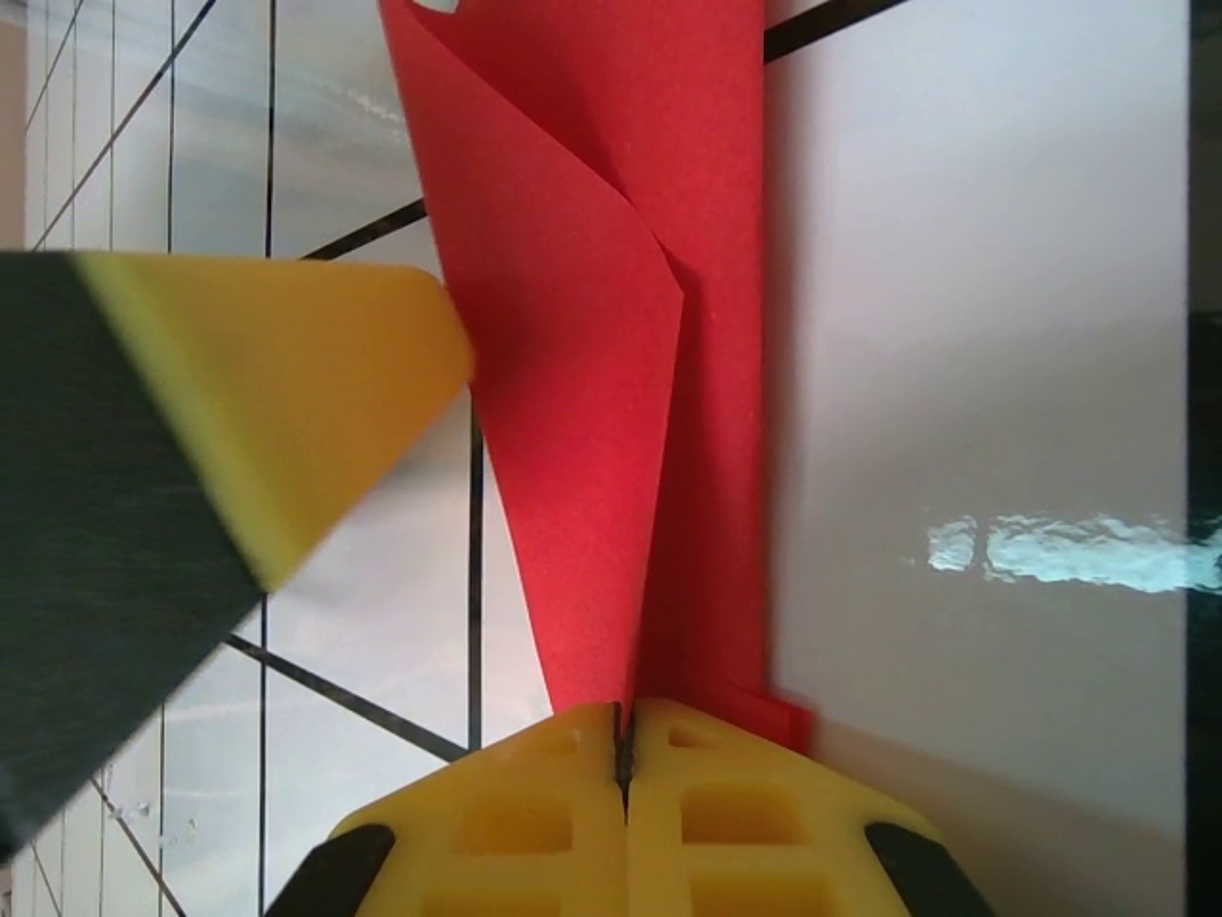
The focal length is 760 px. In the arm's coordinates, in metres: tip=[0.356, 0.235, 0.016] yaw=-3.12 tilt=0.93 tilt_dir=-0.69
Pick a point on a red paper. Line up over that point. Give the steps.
Red paper: pixel (587, 134)
Spot straight below the gripper: (665, 734)
Error right in the image ~ -0.003 m
Error up in the image ~ 0.080 m
Image right, in the arm's axes = (cos(yaw), sin(yaw)) = (cos(-3.12), sin(-3.12)) = (-1.000, -0.022)
Image up, in the arm's axes = (-sin(yaw), cos(yaw)) = (0.022, -1.000)
Move = error right * image right + error up * image up = -0.003 * (-1.000, -0.022) + 0.080 * (0.022, -1.000) = (0.005, -0.080) m
Goal = tip + move = (0.356, 0.235) + (0.005, -0.080) = (0.361, 0.155) m
Distance to move = sqrt(0.005**2 + (-0.080)**2) = 0.080 m
Lined up before moving (within 0.02 m)? 0.080 >= 0.02, so no
